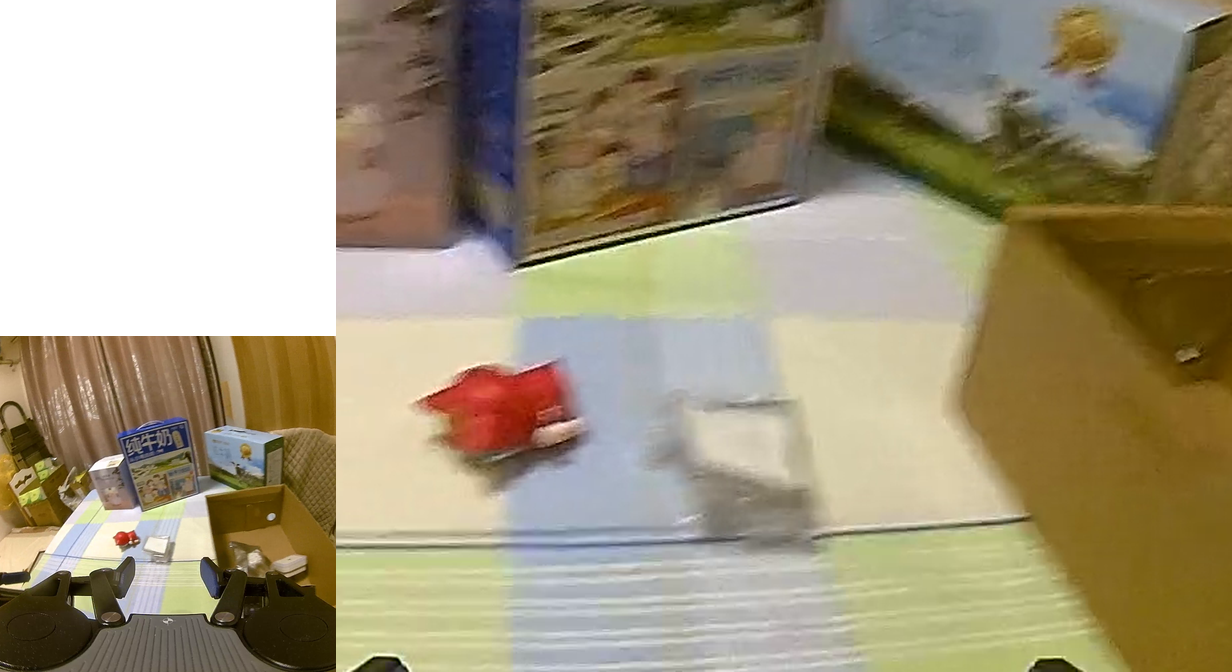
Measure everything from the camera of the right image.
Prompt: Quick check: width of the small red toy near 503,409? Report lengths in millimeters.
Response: Around 45 mm, I'd say.

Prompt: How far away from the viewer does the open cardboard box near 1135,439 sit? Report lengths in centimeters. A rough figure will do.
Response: Around 39 cm.

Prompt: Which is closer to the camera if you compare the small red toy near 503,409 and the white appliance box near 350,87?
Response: The nearer one is the small red toy.

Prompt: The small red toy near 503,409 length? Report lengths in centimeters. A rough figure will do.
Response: Best guess, 7 cm.

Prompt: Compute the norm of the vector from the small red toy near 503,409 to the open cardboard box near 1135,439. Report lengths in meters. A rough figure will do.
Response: About 0.28 m apart.

